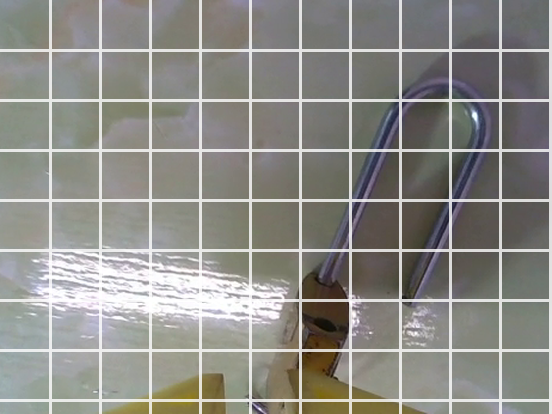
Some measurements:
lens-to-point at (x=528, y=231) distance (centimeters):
11
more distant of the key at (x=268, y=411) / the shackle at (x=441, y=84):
key
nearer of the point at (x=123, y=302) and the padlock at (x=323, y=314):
padlock at (x=323, y=314)
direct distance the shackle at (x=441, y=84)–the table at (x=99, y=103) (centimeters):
8
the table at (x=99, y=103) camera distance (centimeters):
11
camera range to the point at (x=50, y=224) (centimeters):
12
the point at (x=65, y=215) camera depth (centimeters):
12
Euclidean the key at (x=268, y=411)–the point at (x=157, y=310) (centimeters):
4
